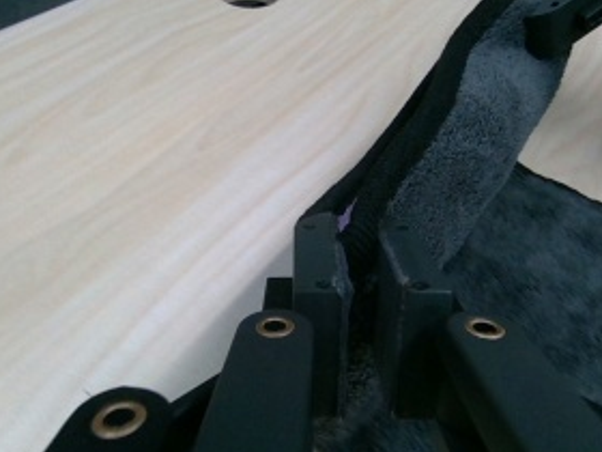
In the depth comparison of the surface at (261, 291) and the surface at (190, 158), the closer one is the surface at (261, 291).
In the depth comparison of the surface at (366, 259) and the surface at (207, 199), the closer one is the surface at (366, 259).
In the depth comparison of the surface at (112, 196) and the surface at (67, 9), the closer one is the surface at (112, 196).
The estimated depth of the surface at (596, 156) from the camera is 29 cm.
